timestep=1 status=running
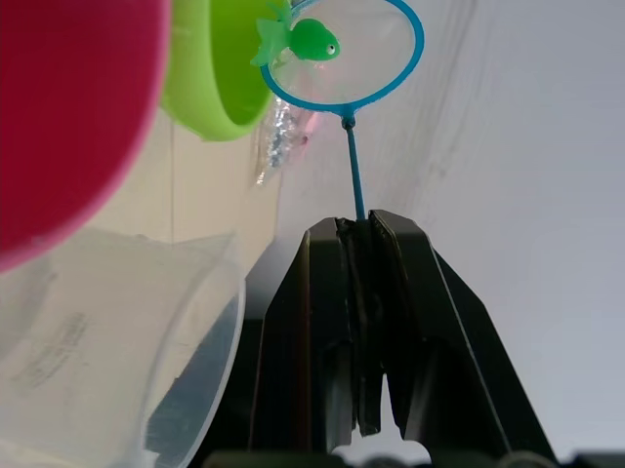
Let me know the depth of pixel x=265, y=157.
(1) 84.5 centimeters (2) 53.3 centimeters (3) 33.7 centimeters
(2)
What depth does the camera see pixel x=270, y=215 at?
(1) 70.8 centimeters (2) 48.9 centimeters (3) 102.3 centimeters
(1)
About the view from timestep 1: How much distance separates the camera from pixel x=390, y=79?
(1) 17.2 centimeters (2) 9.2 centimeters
(1)
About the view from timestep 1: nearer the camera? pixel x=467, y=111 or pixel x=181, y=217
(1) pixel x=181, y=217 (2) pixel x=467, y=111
(1)
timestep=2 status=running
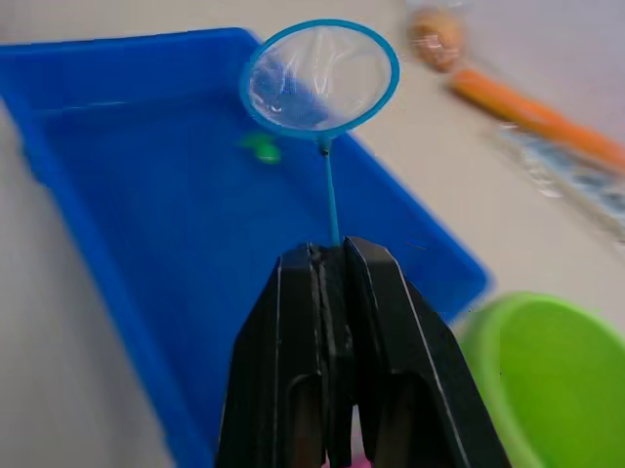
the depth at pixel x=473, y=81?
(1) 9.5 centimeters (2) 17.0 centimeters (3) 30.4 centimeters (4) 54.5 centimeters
(4)
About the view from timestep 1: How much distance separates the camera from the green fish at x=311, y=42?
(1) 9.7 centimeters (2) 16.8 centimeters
(2)
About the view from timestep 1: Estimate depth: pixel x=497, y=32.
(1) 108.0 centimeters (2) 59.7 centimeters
(2)
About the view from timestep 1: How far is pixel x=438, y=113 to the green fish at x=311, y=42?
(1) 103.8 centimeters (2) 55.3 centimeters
(2)
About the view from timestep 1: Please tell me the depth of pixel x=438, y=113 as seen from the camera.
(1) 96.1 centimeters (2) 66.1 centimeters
(2)
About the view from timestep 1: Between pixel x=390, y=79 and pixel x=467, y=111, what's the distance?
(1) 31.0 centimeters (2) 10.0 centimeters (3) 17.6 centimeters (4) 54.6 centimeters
(4)
